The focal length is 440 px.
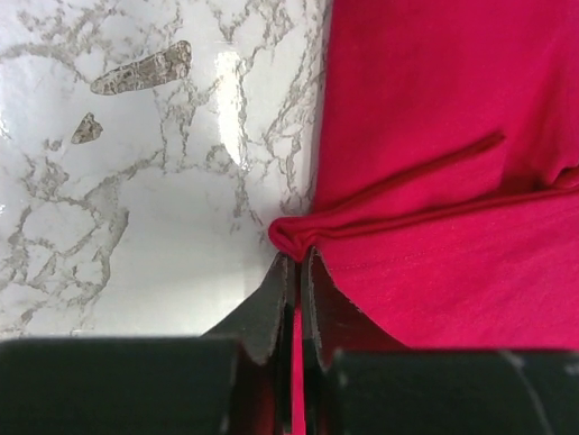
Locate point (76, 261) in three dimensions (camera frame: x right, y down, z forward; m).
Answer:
(-0.061, 0.013, 0.128)

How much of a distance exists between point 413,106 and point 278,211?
5.6 cm

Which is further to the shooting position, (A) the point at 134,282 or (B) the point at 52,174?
(A) the point at 134,282

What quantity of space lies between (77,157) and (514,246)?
172mm

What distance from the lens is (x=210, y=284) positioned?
149mm

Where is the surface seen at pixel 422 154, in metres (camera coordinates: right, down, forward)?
(0.046, -0.022, 0.150)

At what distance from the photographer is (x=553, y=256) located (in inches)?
8.02

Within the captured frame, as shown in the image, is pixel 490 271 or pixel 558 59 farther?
pixel 490 271

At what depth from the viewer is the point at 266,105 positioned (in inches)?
5.07

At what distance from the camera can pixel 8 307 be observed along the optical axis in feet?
0.42

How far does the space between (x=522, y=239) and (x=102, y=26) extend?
0.18 meters

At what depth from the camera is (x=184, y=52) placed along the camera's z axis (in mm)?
114

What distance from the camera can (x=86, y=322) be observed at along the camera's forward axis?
0.14 meters

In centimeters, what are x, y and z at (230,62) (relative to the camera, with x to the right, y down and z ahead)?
(-1.6, -4.2, 11.9)

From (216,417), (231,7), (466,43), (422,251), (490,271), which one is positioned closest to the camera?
(216,417)

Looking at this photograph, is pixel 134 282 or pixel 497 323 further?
pixel 497 323

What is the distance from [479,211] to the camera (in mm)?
168

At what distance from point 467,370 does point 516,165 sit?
160 mm

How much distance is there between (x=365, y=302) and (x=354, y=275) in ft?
0.05

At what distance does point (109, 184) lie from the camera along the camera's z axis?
0.12 m

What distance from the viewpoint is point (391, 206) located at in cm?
15.4

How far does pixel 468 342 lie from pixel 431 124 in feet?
0.38

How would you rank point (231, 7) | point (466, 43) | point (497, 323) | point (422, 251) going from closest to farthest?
point (231, 7) < point (466, 43) < point (422, 251) < point (497, 323)
